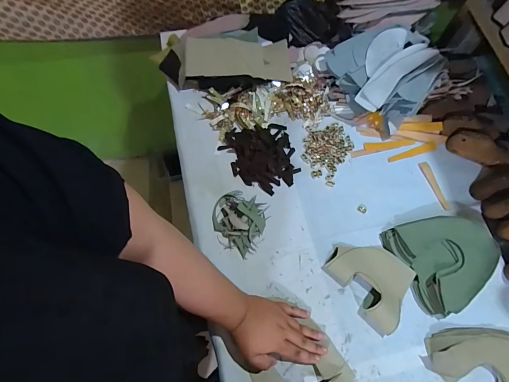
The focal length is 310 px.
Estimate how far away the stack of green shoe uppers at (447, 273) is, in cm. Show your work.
Opposite edges: (405, 223), (459, 312)
Real size: about 19.7 cm
Apparent size = sqrt((459 - 405)^2 + (312 - 223)^2) = 104 px
Depth = focal length * real size / apparent size = 310 * 19.7 / 104 = 58.7 cm
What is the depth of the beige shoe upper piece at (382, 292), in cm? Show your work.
Opposite edges: (326, 259), (399, 321)
Real size: about 17.6 cm
Apparent size = sqrt((399 - 326)^2 + (321 - 259)^2) = 96 px
Depth = focal length * real size / apparent size = 310 * 17.6 / 96 = 56.8 cm
